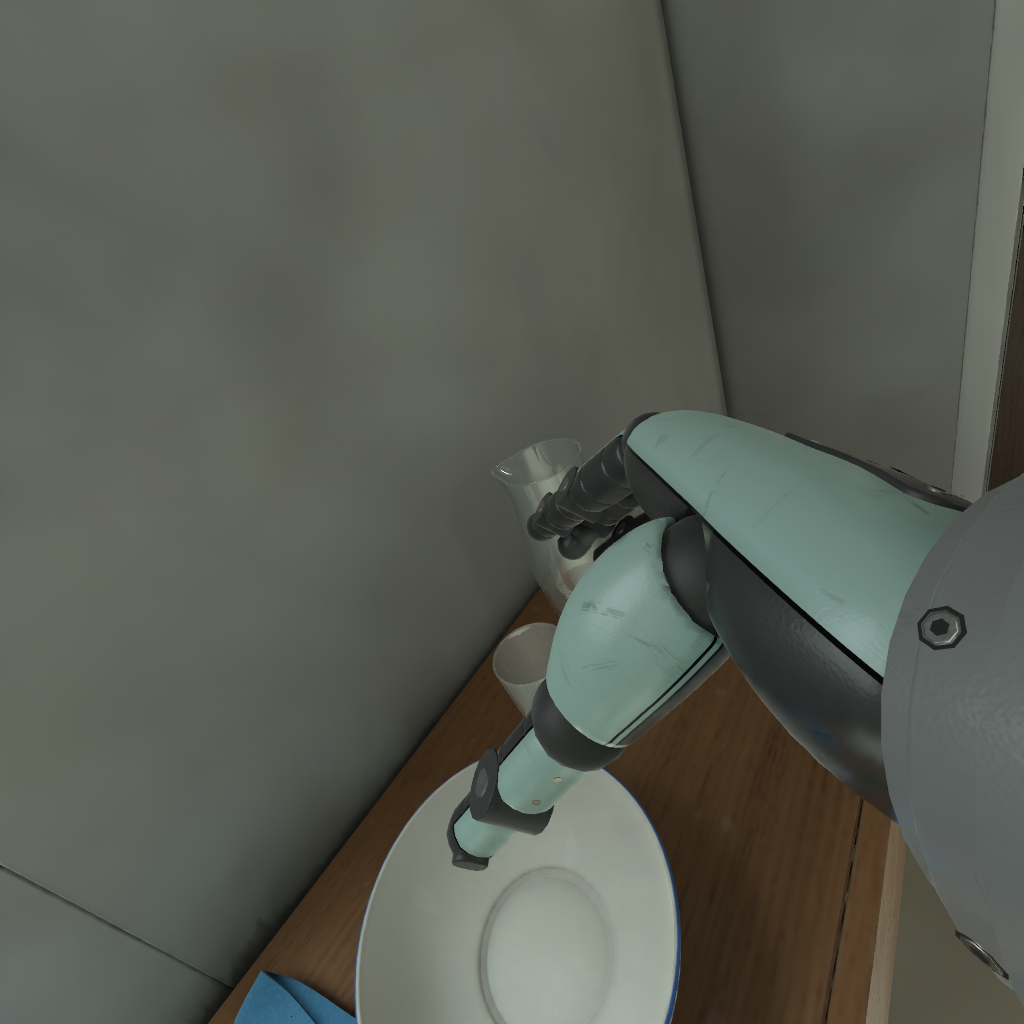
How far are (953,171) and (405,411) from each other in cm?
99.5

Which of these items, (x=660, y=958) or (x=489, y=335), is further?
(x=489, y=335)

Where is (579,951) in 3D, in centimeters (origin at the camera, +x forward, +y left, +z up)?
(36.1, -4.9, -31.8)

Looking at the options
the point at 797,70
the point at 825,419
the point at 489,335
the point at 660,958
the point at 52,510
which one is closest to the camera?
the point at 660,958

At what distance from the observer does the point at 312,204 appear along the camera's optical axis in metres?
0.451

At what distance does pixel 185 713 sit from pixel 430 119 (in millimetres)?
628

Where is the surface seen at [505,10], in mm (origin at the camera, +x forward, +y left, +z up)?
(612, 8, 615)

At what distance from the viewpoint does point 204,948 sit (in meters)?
0.425

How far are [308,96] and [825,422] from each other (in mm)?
1185

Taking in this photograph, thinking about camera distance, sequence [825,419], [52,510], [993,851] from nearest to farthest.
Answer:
[993,851]
[52,510]
[825,419]

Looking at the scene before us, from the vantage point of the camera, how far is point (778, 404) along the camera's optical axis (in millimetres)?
1211

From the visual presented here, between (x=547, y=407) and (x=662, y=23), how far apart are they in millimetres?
785

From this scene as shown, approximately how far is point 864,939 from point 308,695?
46.2 cm

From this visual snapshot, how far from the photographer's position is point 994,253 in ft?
2.794

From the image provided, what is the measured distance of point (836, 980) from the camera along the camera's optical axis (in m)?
0.312

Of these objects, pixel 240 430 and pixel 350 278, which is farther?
pixel 350 278

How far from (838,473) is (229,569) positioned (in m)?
0.451

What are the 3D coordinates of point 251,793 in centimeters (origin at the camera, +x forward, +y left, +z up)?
(44.6, 23.3, -25.1)

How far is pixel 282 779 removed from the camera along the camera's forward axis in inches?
18.36

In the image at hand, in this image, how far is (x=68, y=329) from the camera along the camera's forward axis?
0.334m

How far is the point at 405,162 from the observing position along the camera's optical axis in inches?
20.50

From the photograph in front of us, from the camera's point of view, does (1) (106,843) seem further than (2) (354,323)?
No

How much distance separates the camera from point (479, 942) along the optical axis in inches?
15.05
